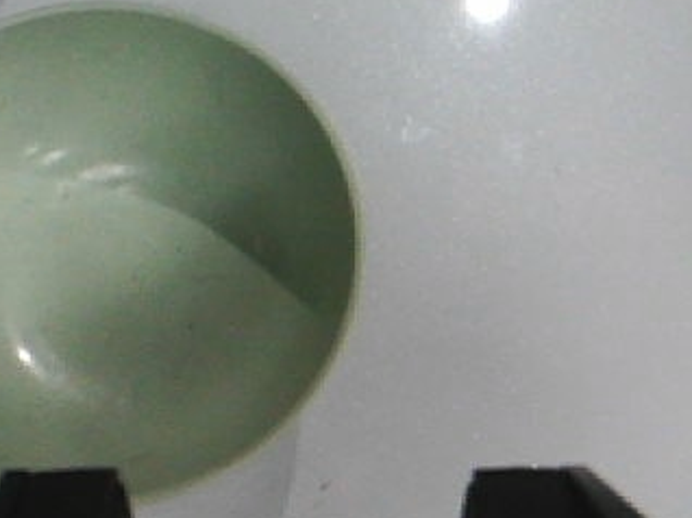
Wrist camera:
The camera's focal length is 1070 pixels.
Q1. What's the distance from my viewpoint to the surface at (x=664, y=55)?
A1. 35.5 cm

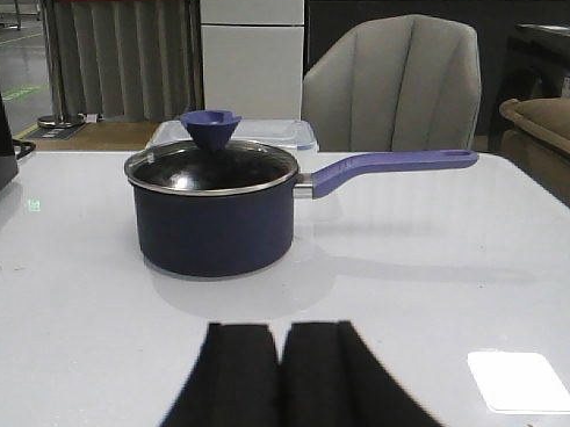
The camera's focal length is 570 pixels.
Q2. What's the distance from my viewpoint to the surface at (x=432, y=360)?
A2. 43.1 cm

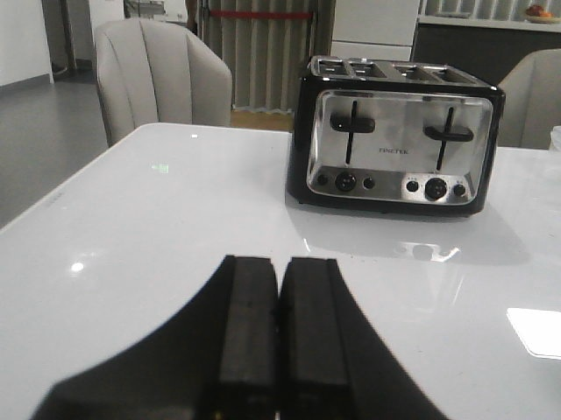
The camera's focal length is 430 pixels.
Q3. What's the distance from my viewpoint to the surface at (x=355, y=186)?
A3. 55.6 cm

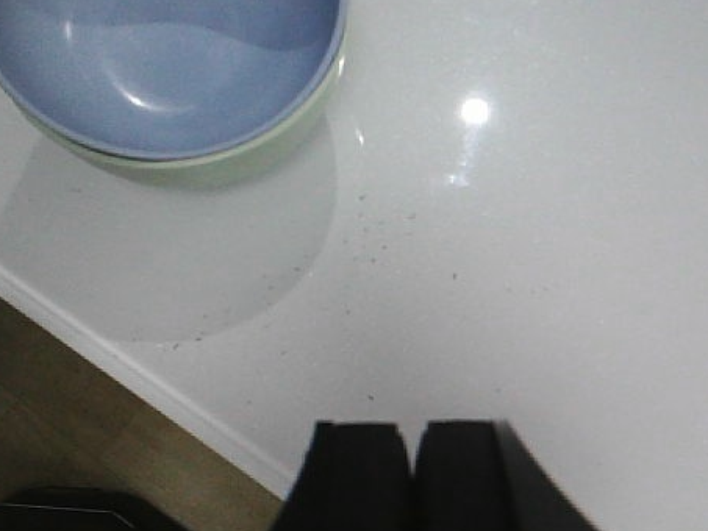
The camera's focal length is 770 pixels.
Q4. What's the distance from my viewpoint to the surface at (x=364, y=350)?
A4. 30.8 cm

